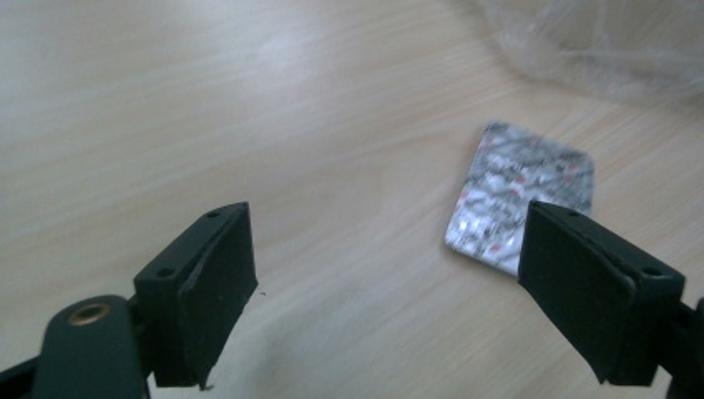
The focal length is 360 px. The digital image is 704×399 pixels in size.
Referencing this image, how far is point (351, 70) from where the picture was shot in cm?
22.3

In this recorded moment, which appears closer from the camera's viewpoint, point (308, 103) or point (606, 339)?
point (606, 339)

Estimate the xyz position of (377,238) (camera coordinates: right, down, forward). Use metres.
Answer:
(0.011, 0.017, 0.158)

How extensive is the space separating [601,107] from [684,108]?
56mm

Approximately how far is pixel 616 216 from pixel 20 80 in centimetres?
32.1

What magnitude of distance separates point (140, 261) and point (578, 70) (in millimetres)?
268

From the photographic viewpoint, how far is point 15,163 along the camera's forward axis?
16.6cm

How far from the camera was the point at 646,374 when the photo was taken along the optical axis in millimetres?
66

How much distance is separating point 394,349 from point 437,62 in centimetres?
18.2

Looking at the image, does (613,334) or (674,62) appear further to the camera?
(674,62)

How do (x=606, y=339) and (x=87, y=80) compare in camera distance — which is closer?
(x=606, y=339)

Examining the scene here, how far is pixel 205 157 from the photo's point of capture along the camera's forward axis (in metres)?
0.18

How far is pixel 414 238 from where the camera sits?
6.27 inches

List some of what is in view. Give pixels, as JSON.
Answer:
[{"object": "foil blister pack", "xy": [522, 197]}]

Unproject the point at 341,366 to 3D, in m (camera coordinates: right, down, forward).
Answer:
(-0.004, 0.059, 0.128)

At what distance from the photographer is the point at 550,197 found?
0.545 feet

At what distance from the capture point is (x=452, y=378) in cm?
12.8

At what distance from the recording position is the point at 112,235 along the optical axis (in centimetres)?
15.0
